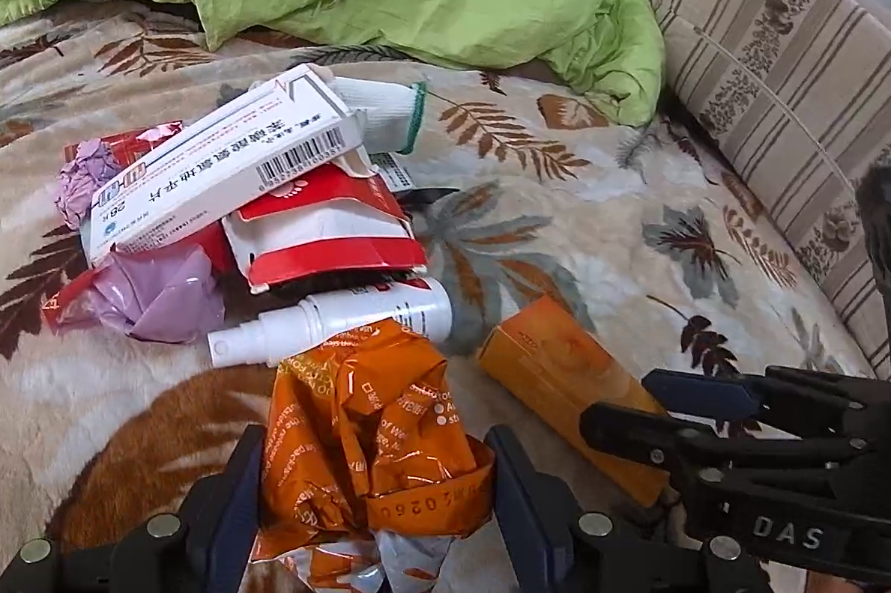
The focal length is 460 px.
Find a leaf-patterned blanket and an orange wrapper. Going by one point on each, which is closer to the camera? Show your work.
Leaf-patterned blanket: at (100, 430), depth ≈ 14.0 cm
Orange wrapper: at (371, 470), depth ≈ 9.4 cm
Comparison: 9.4 < 14.0
Closer: orange wrapper
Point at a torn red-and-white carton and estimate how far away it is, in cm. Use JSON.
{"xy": [337, 216], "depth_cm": 16.5}
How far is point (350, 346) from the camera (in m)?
0.110
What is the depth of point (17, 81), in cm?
28.6
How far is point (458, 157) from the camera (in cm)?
33.7
